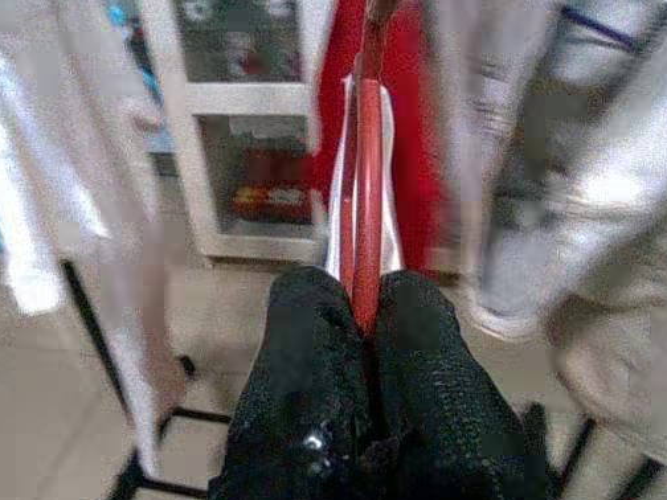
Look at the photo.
Operator: depth check: the point at (646,101) beyond the point at (548,171)?
Robot: no
Operator: The point at (240,8) and the point at (559,35): which one is nearer to the camera?
Robot: the point at (559,35)
Operator: What's the range from the camera to the point at (82,410)? In cm, please. A rough figure will do.
Robot: 97 cm
Operator: Would you say the point at (32,258) sits under 70 cm away from the camera?
Robot: yes
Operator: At what distance from the camera does the point at (489,400) appear? In cm, please. A rough figure will do.
Robot: 6 cm
